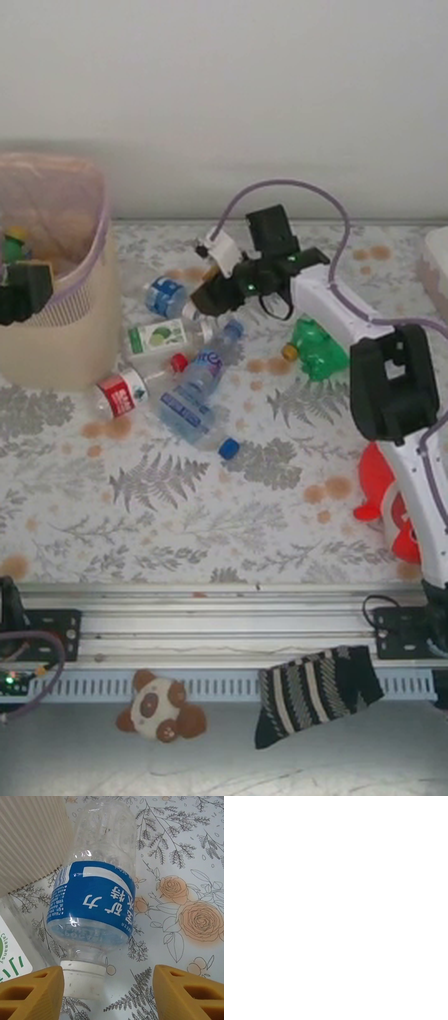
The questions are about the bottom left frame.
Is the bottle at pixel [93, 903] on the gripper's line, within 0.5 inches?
no

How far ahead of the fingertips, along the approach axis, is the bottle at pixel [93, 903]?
3.5 centimeters more.

